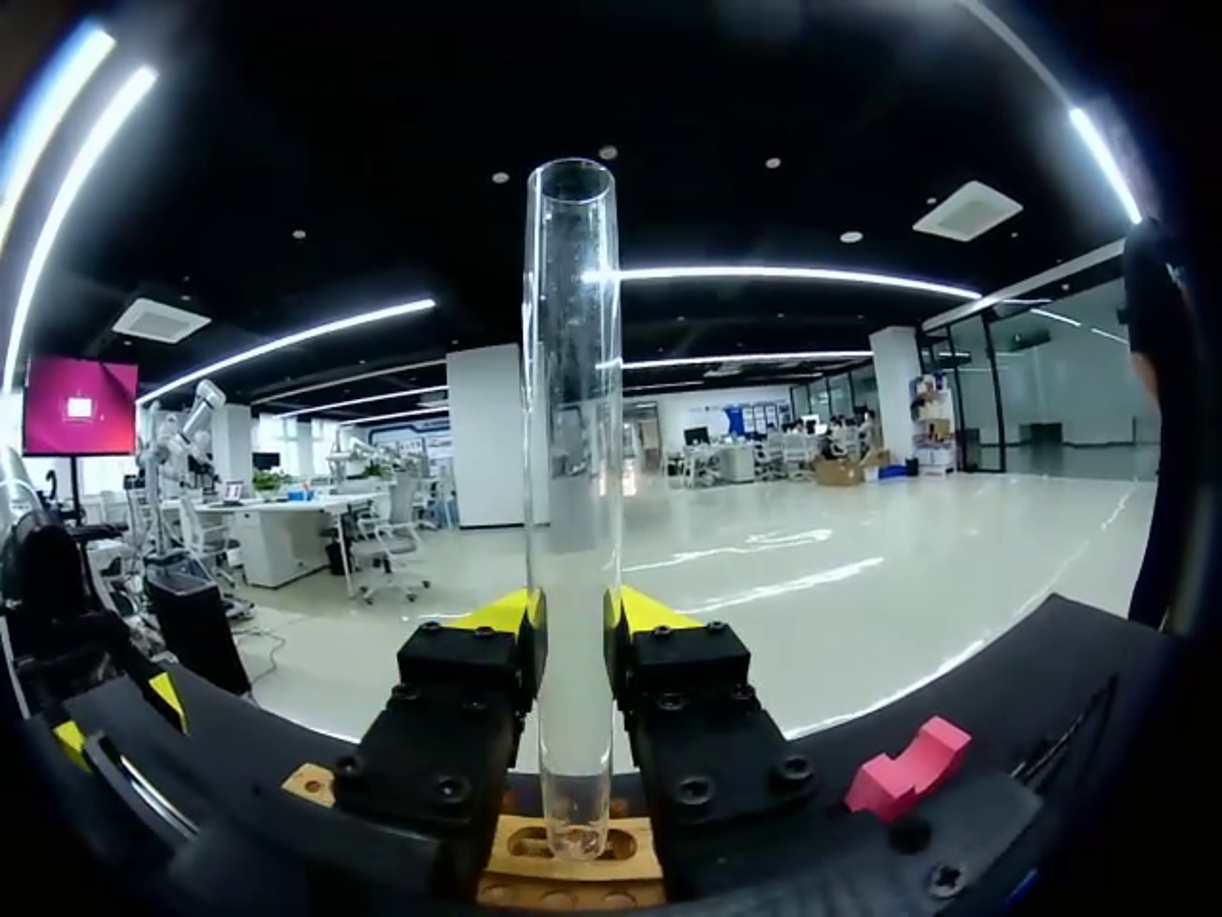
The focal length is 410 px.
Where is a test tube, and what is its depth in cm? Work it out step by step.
Pixel: (569, 304)
Endpoints: (526, 509), (621, 509)
Size in the image = 621 - 526 = 95 px
Physical size ≈ 2.2 cm
Depth = focal length * physical size / size in the image = 410 * 2.2 / 95 = 9.5 cm
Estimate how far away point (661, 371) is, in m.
5.773
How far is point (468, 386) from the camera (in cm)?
503.3
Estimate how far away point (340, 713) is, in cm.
117.6
